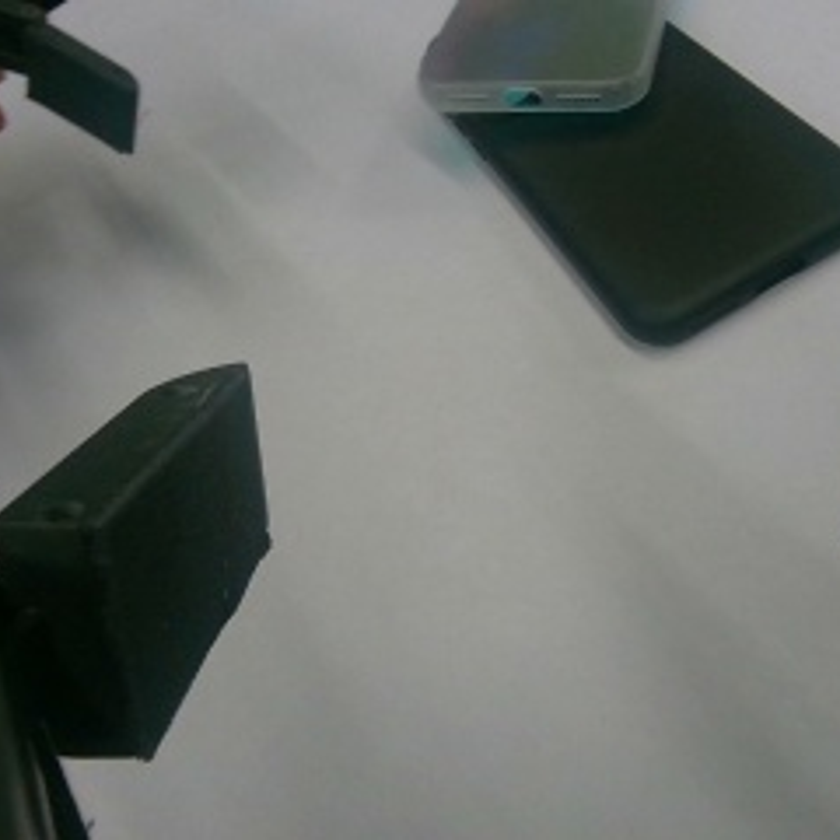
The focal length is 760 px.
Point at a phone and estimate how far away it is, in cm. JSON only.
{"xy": [519, 54], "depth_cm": 23.9}
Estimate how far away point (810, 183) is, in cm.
19.9
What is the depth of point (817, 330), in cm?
18.8
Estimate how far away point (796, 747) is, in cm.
14.4
